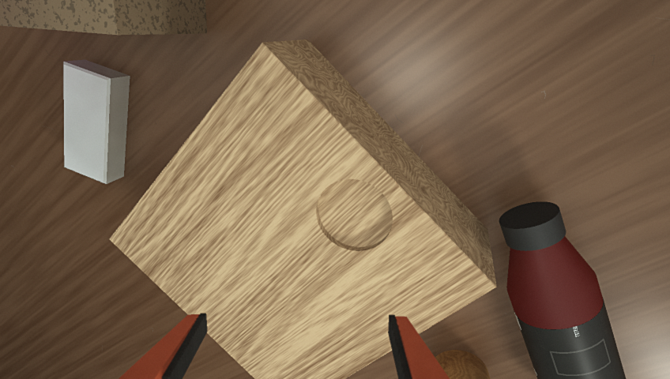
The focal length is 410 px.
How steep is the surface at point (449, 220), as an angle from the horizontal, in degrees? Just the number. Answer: 90
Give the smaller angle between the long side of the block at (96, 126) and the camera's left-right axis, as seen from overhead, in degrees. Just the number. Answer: 74
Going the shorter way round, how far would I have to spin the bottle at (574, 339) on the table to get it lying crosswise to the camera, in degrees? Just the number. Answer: 66
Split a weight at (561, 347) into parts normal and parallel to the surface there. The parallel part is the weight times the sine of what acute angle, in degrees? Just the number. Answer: 12
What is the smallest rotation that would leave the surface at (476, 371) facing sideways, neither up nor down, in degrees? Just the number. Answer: 4
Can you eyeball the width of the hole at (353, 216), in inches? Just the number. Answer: 1.5
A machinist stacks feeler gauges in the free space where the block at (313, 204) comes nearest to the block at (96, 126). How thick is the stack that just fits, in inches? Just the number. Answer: 1.6
